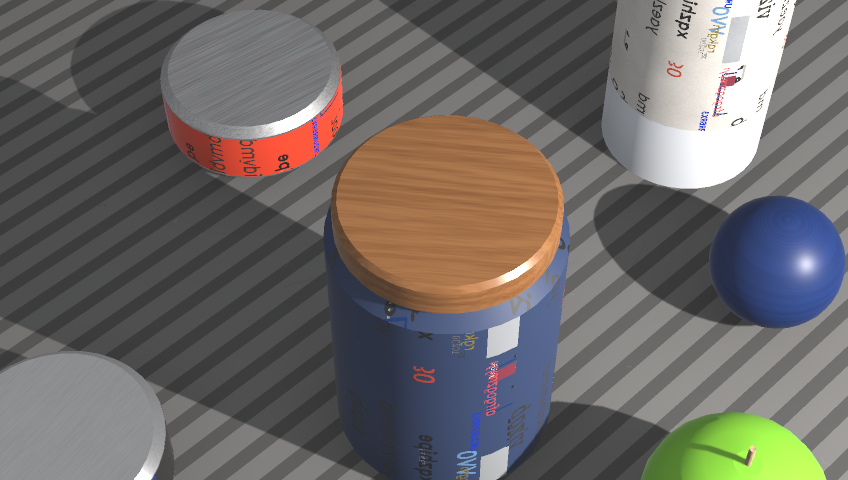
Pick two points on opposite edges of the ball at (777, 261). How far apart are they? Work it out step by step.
True size ~ 5.5 cm
Edges: (777, 196), (777, 328)
Size in pixels = 328 - 196 = 132 px
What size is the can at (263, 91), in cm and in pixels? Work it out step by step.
True size ~ 8.3 cm
Edges: (164, 104), (341, 82)
Size in pixels = sqrt((341 - 164)**2 + (104 - 82)**2) = 178 px
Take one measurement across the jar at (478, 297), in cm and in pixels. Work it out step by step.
True size ~ 8.4 cm
Edges: (328, 297), (563, 297)
Size in pixels = 563 - 328 = 235 px
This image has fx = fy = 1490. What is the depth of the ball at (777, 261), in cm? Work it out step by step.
Depth = focal length * true size / size in pixels = 1490 * 5.5 / 132 = 62.1 cm
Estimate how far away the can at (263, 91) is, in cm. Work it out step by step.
Depth = focal length * true size / size in pixels = 1490 * 8.3 / 178 = 69.5 cm
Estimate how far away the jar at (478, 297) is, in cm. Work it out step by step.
Depth = focal length * true size / size in pixels = 1490 * 8.4 / 235 = 53.3 cm
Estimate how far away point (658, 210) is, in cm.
69.2
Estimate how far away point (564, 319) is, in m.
0.654
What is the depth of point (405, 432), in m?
0.565
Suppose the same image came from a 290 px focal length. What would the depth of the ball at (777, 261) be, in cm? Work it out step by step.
Depth = focal length * true size / size in pixels = 290 * 5.5 / 132 = 12.1 cm
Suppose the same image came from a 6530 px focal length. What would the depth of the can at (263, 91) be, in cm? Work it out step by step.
Depth = focal length * true size / size in pixels = 6530 * 8.3 / 178 = 304.5 cm
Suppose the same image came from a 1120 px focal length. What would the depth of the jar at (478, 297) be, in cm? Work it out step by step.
Depth = focal length * true size / size in pixels = 1120 * 8.4 / 235 = 40.0 cm
